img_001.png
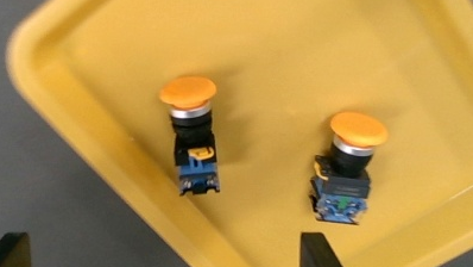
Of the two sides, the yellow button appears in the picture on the right.
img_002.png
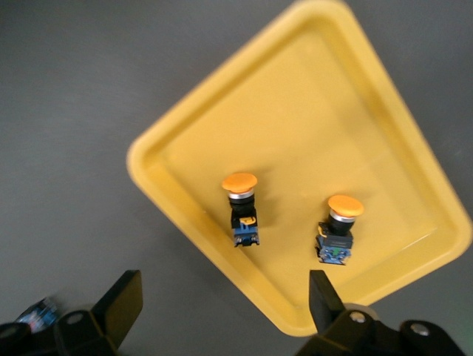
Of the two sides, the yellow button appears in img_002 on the right.
